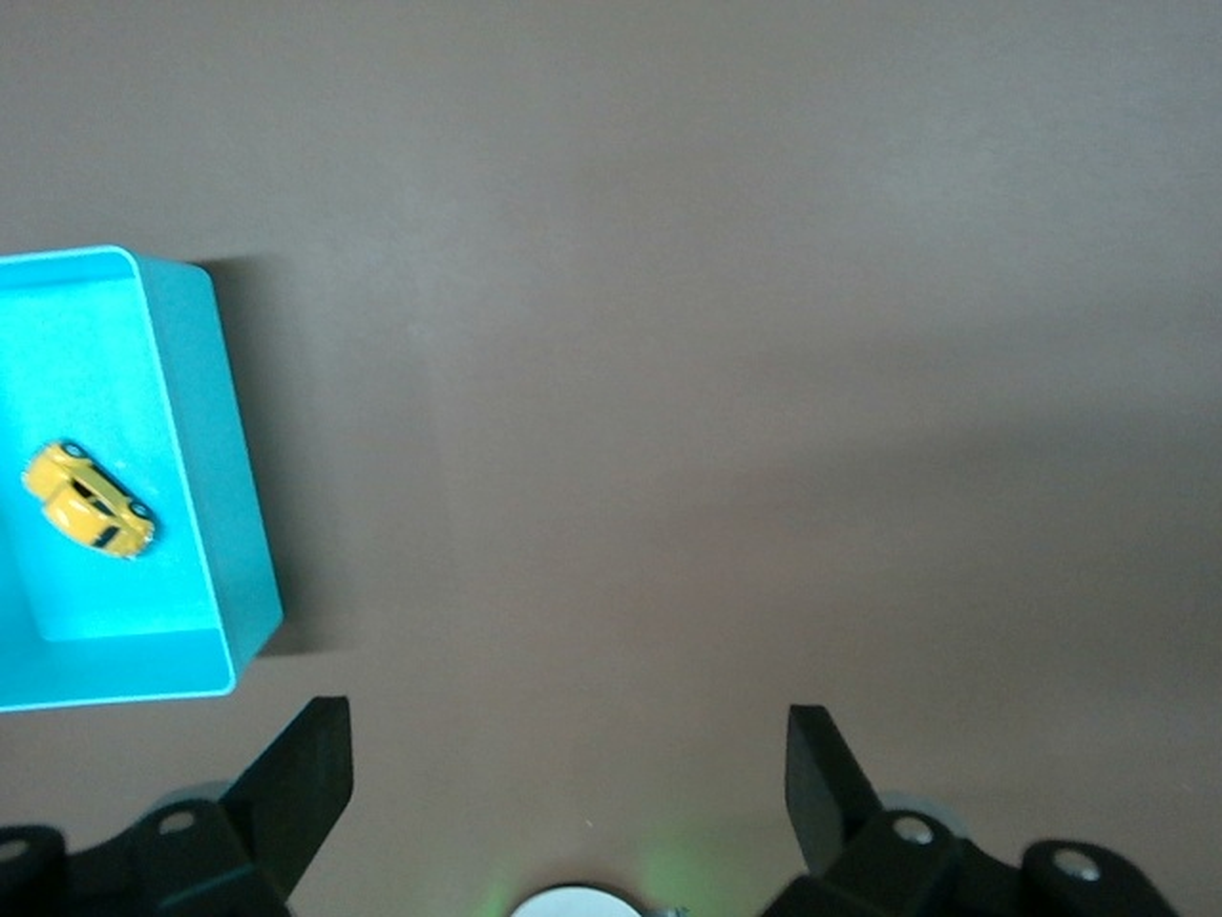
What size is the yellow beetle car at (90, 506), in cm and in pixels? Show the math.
Actual size ≈ 10.8 cm
Opposite edges: (35, 457), (138, 550)
Size in the image = √((138 − 35)² + (550 − 457)²) = 139 px
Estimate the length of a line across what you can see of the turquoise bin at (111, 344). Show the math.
Actual size ≈ 32.6 cm
Opposite edges: (141, 256), (141, 700)
Size in the image = 700 − 256 = 444 px
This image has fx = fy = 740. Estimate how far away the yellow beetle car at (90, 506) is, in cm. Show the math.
Distance = focal length × actual size / size in the image = 740 × 10.8 / 139 = 57.5 cm
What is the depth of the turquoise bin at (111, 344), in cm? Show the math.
Distance = focal length × actual size / size in the image = 740 × 32.6 / 444 = 54.3 cm
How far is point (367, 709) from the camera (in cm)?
65.7
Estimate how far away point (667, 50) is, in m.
0.530
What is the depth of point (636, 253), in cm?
56.2
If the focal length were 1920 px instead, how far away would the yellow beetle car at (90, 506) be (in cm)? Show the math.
Distance = focal length × actual size / size in the image = 1920 × 10.8 / 139 = 149.2 cm
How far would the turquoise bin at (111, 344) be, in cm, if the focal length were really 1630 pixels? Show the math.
Distance = focal length × actual size / size in the image = 1630 × 32.6 / 444 = 119.7 cm
